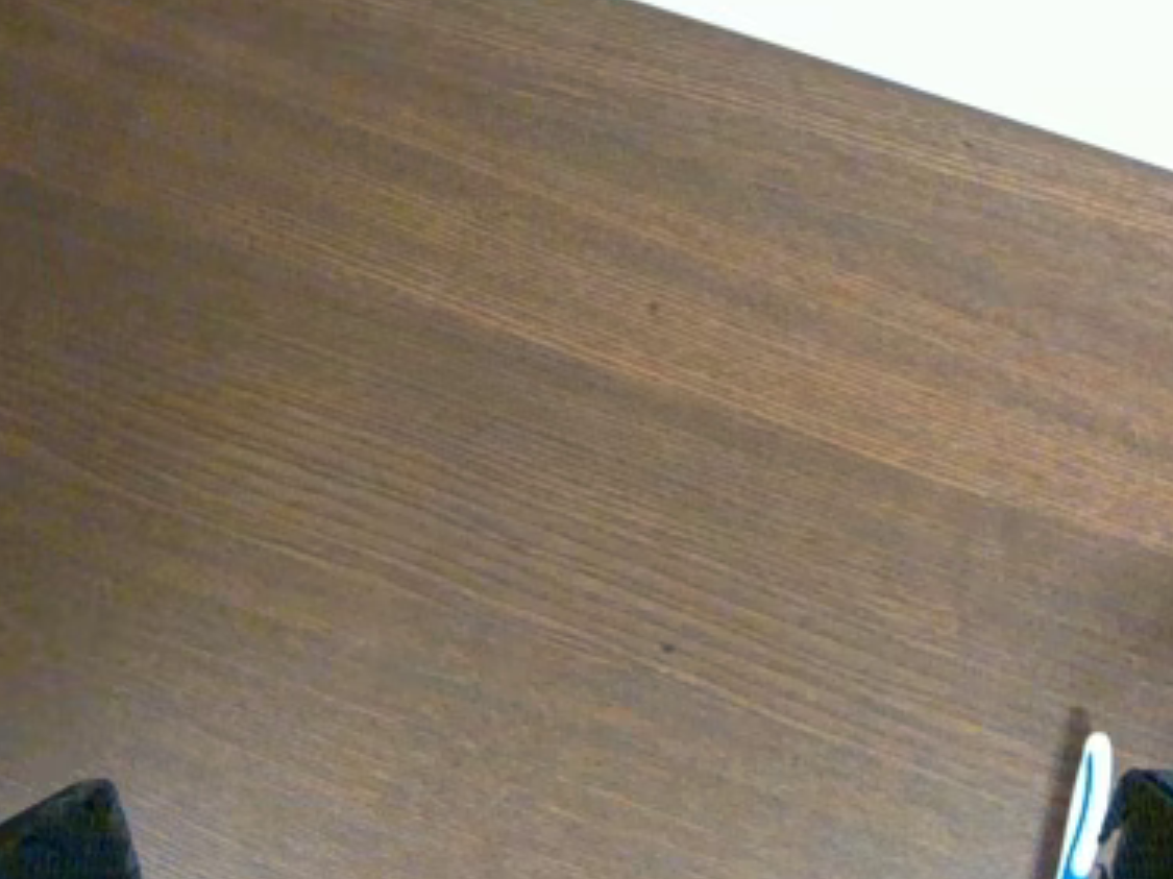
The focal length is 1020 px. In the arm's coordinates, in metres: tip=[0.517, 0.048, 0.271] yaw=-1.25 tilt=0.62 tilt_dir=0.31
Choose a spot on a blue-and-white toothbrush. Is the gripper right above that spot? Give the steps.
Blue-and-white toothbrush: pixel (1093, 777)
Going straight down, the gripper lands at: (627, 690)
Gap right in the picture ≈ 0.168 m
Gap up in the picture ≈ -0.030 m
Picture right, in the arm's axes = (cos(yaw), sin(yaw)) = (cos(-1.25), sin(-1.25)) = (0.315, -0.949)
Picture up, in the arm's axes = (-sin(yaw), cos(yaw)) = (0.949, 0.315)
Move = gap right × picture right + gap up × picture up = 0.168 × (0.315, -0.949) + (-0.030) × (0.949, 0.315) = (0.024, -0.169) m
Goal = tip + move = (0.517, 0.048) + (0.024, -0.169) = (0.541, -0.121) m
Distance to move = √(0.024² + (-0.169)²) = 0.171 m
Lined up (within 0.02 m)? 0.171 ≥ 0.02, so no
